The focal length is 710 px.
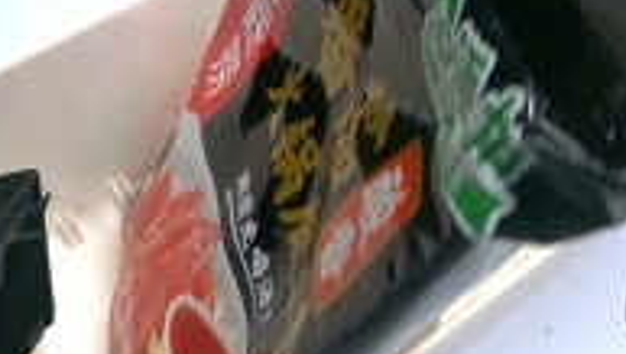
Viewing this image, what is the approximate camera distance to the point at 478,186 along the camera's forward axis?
0.09m

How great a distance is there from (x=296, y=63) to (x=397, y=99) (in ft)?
0.18

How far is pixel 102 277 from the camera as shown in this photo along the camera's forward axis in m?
0.27

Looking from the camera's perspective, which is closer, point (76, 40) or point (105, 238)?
point (76, 40)

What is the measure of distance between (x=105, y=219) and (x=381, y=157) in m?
0.19

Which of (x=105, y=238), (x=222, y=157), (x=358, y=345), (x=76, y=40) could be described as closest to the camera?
(x=358, y=345)

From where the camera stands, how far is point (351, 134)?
0.446 ft

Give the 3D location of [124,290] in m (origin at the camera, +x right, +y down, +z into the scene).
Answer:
(-0.060, 0.036, 0.221)

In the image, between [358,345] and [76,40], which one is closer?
[358,345]

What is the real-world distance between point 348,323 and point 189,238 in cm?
8.8

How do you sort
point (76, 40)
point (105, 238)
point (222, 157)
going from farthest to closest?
point (105, 238)
point (76, 40)
point (222, 157)

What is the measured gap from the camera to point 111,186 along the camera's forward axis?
0.28 metres

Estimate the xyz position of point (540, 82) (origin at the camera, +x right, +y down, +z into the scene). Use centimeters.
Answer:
(2.6, -1.1, 8.3)

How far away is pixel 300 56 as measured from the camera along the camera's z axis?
17.0 centimetres

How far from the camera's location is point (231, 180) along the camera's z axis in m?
0.18

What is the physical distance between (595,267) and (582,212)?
207mm

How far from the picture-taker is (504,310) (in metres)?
0.26

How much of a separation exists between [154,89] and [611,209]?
0.21 metres

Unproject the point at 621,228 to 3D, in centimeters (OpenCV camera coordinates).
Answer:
(12.0, 2.0, 28.1)

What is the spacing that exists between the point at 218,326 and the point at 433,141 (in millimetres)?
90

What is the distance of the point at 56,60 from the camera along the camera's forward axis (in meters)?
0.23

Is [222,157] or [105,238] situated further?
[105,238]

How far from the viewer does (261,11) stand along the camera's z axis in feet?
0.65
